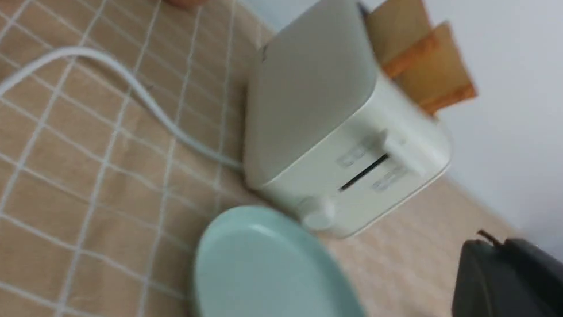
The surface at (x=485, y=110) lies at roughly 89.9 cm from the camera.
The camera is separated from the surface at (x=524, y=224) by 107.2 cm.
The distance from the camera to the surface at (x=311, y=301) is 44.6 cm.
